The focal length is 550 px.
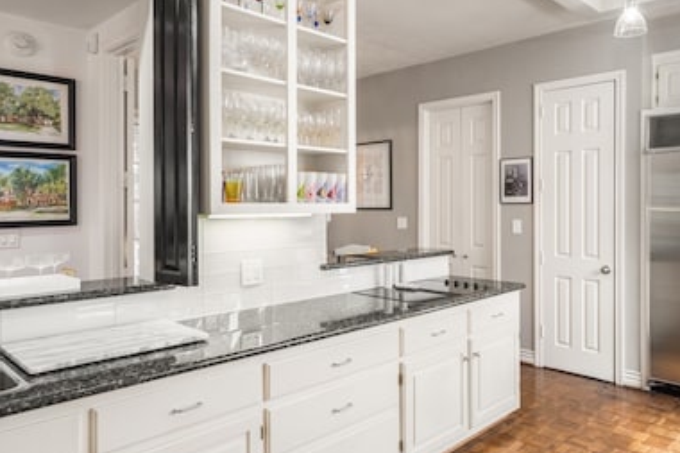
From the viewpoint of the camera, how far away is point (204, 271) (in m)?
2.44

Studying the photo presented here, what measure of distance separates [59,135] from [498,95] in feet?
10.9

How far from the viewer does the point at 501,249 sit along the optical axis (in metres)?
4.63

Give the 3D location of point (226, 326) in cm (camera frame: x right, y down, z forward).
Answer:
(-46, 41, 231)

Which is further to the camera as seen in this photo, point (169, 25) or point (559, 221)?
point (559, 221)

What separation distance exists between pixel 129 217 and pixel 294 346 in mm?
1859

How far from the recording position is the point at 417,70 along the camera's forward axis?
17.2 ft

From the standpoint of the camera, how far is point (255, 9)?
2.38 meters

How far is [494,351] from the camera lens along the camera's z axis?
314 cm

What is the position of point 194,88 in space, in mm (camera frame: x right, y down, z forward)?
(-560, -537, 2135)

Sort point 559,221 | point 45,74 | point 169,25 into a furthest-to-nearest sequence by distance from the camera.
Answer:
1. point 559,221
2. point 45,74
3. point 169,25

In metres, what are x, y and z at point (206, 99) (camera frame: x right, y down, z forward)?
(-0.53, -0.51, 2.20)

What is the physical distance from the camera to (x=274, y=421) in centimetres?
203

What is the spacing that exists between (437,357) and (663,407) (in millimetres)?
1887

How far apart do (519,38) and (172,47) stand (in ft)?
10.4

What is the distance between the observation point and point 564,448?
9.82 ft

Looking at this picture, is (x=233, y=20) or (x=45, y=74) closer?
(x=233, y=20)

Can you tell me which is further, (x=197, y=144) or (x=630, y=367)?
(x=630, y=367)

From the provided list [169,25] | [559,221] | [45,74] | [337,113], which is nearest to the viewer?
[169,25]

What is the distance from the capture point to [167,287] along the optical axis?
7.46ft

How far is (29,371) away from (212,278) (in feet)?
2.96

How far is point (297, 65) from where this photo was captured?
259 cm

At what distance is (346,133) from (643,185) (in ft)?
7.76
